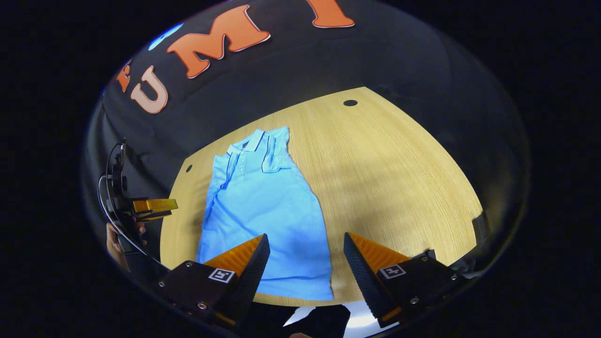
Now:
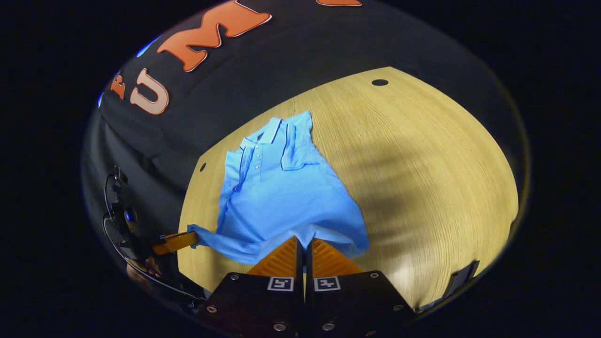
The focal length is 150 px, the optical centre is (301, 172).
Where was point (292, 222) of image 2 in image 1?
[267, 212]
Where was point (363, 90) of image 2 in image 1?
[334, 110]
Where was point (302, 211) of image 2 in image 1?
[276, 203]
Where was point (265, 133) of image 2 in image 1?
[250, 142]
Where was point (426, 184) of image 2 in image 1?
[371, 184]
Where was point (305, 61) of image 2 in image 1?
[290, 81]
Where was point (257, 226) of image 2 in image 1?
[240, 216]
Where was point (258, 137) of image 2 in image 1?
[243, 145]
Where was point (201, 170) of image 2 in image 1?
[187, 170]
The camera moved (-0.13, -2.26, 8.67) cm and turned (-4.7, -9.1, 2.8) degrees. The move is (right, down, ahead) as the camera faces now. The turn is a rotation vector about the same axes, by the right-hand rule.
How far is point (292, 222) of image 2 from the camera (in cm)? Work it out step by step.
In image 1: (267, 212)
Lens distortion: too large to triangulate
Depth by eye: about 24.2 cm
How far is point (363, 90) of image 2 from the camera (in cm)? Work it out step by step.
In image 1: (334, 110)
Lens distortion: too large to triangulate
Depth by eye: about 35.6 cm
